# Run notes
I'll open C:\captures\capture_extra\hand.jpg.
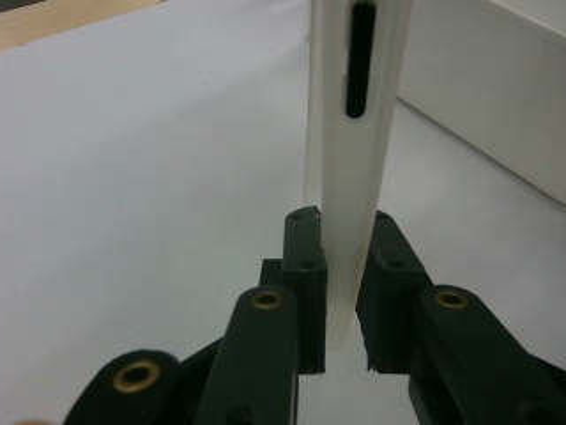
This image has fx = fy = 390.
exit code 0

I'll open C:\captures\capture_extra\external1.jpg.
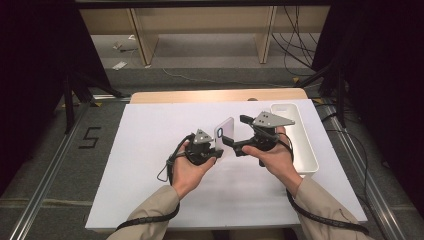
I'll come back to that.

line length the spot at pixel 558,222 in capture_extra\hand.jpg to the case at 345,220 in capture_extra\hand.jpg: 23.5 centimetres
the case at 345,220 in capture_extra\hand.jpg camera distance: 7.7 centimetres
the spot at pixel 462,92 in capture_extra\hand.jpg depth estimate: 25.0 centimetres
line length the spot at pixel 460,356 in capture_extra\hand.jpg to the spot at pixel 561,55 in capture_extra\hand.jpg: 21.4 centimetres
